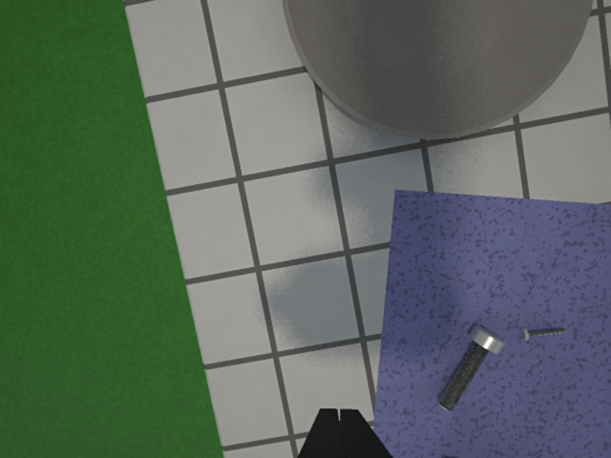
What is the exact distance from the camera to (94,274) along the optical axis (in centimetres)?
90.3

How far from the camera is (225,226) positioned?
26.7 centimetres

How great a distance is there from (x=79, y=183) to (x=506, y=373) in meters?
0.859

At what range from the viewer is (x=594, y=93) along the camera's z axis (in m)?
0.257

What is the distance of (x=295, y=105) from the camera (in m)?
0.259

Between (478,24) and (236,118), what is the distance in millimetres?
148

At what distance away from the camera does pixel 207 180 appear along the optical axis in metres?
0.264

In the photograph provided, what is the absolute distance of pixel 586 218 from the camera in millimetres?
264

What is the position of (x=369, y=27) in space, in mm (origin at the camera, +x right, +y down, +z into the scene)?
(37, -115, 250)

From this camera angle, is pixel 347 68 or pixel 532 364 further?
pixel 532 364

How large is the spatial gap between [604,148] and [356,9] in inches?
6.58

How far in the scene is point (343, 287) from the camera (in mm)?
270

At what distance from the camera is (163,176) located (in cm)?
26.5

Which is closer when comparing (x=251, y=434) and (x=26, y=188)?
(x=251, y=434)

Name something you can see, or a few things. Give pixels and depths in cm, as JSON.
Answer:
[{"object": "bolt", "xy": [471, 365], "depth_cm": 26.1}]

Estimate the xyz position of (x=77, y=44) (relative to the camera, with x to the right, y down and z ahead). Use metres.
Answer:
(-0.442, -0.359, 0.854)

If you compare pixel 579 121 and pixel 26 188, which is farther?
pixel 26 188

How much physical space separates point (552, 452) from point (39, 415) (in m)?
1.010
